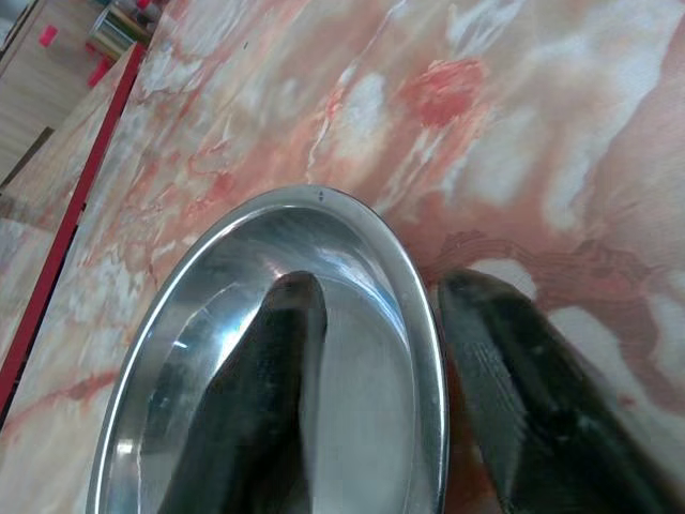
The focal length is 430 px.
### Which of the spot at [139, 482] or the spot at [556, 347] is the shorter distance from the camera? Answer in JSON.
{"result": "spot at [556, 347]"}

### Which of the spot at [250, 244] or the spot at [382, 54] is the shorter distance from the camera? Answer in JSON.
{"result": "spot at [250, 244]"}

### Which of the spot at [328, 109] or the bowl at [192, 374] is the shorter distance from the camera? Answer in JSON.
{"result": "bowl at [192, 374]"}

### Which of the spot at [6, 288] or the spot at [513, 31] is the shorter distance from the camera? Answer in JSON.
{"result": "spot at [513, 31]"}

### How far apart are the spot at [513, 31] and the bowl at [192, 374] in real space, point to point? Measure in cm. Answer in JSON.
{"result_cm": 21.2}

